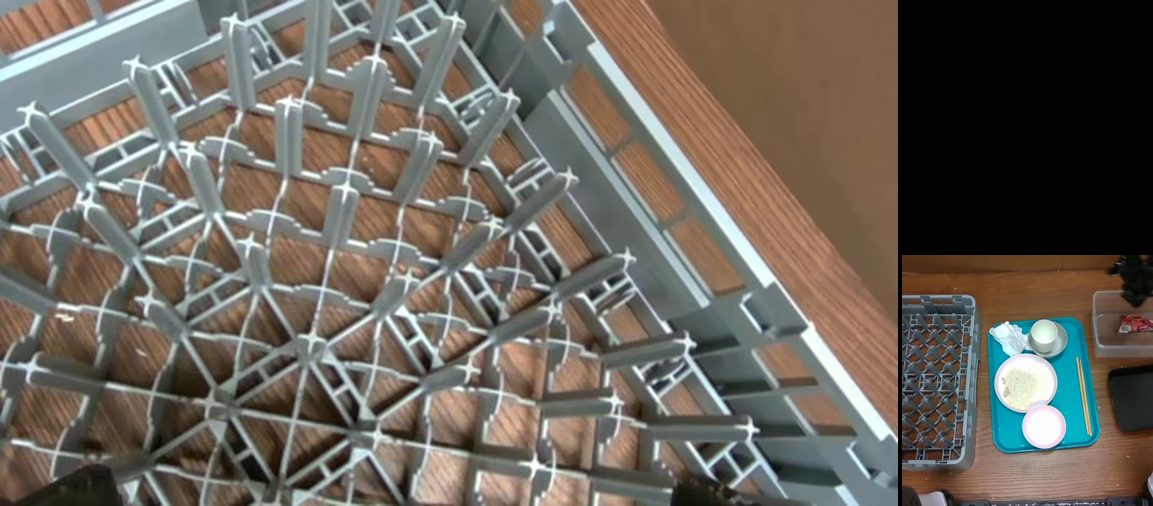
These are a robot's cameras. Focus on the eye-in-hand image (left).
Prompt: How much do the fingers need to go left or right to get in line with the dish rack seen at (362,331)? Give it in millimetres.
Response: Something like 21 mm to the left.

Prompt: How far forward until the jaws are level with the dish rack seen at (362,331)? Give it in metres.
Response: It's 0.234 m.

